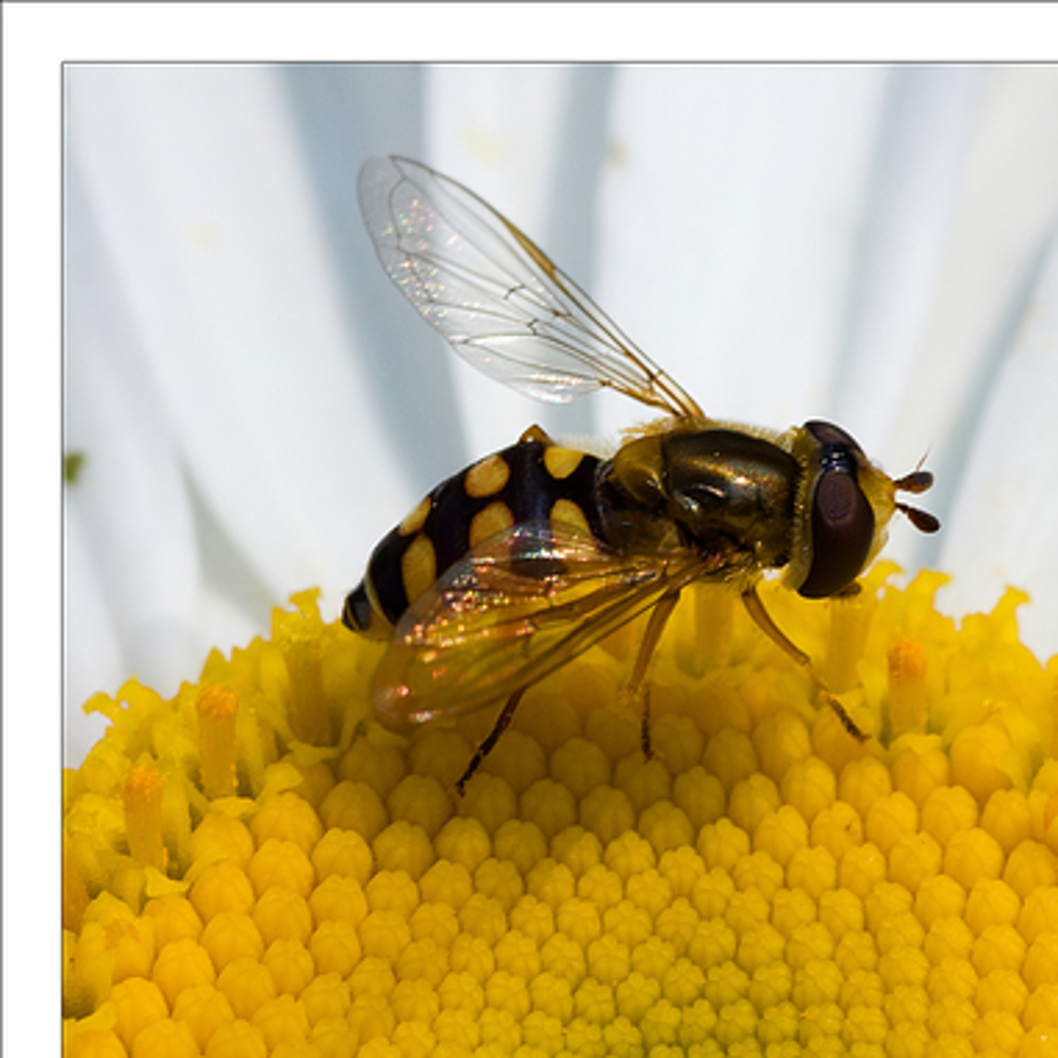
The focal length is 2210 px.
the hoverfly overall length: 0.5in
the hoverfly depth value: 1.4in
